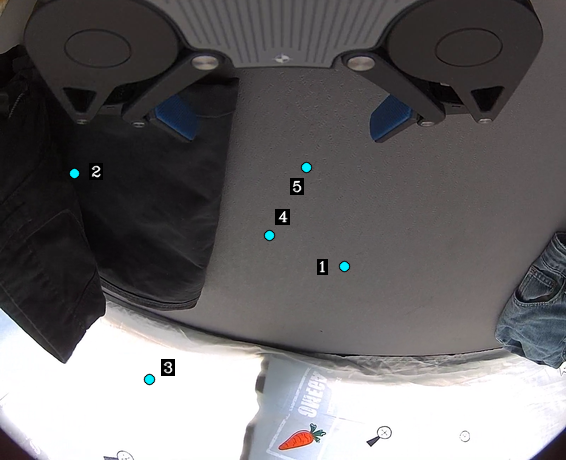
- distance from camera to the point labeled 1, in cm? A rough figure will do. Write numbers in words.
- Twenty-six centimetres.
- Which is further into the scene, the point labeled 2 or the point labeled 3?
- The point labeled 3.
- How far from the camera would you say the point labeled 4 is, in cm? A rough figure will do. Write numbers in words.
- Twenty-five centimetres.
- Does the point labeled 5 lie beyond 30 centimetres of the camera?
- No.
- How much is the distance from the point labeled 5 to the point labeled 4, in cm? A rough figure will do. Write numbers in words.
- Eight centimetres.
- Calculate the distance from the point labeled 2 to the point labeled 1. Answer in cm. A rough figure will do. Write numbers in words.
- Thirty-one centimetres.
